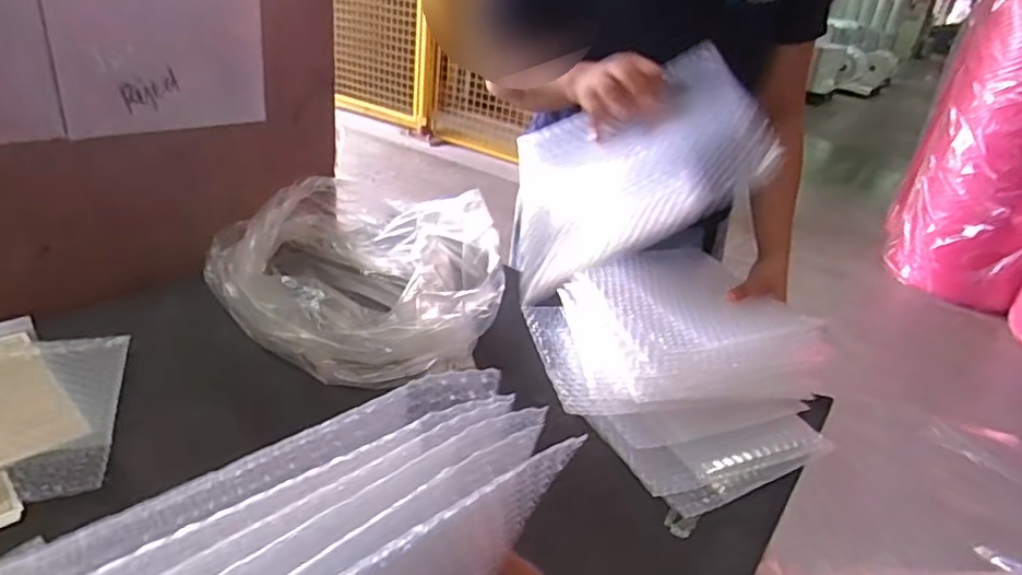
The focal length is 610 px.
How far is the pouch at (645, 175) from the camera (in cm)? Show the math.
Edge pixels: (512, 266), (772, 131)
True size ≈ 27.4 cm
Size in the image = √((772 − 512)² + (266 − 131)²) = 293 px
Distance from the camera = focal length × true size ÷ size in the image = 610 × 27.4 ÷ 293 = 57.0 cm
